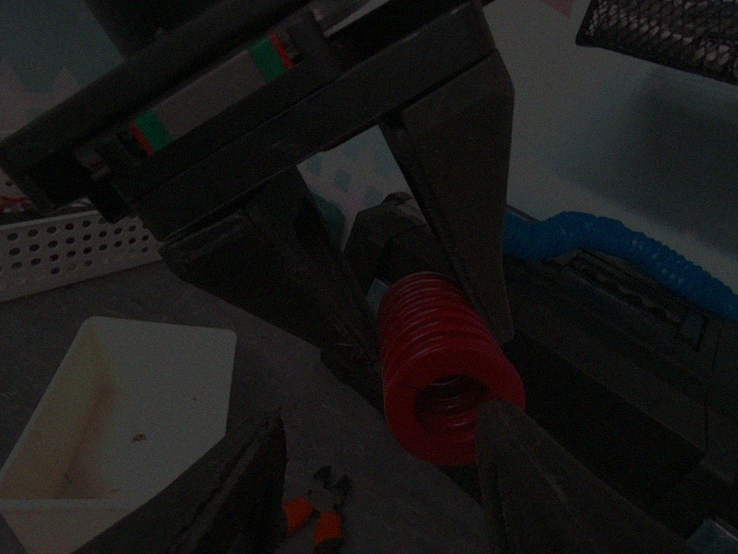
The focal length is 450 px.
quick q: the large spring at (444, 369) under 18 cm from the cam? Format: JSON {"answer": true}
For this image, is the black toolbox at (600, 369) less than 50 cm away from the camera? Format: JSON {"answer": true}
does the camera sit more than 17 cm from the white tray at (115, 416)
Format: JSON {"answer": true}
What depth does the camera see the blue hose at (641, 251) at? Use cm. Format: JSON {"answer_cm": 36.5}
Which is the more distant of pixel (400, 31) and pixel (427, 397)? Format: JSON {"answer": "pixel (427, 397)"}
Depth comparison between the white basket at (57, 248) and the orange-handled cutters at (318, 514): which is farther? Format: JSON {"answer": "white basket"}
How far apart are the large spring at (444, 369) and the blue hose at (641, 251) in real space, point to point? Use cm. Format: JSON {"answer_cm": 34.8}
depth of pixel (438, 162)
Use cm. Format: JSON {"answer_cm": 8.1}
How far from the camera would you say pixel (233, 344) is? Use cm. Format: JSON {"answer_cm": 34.6}
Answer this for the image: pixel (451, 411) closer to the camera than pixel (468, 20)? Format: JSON {"answer": false}
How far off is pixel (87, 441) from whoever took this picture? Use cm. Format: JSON {"answer_cm": 32.0}
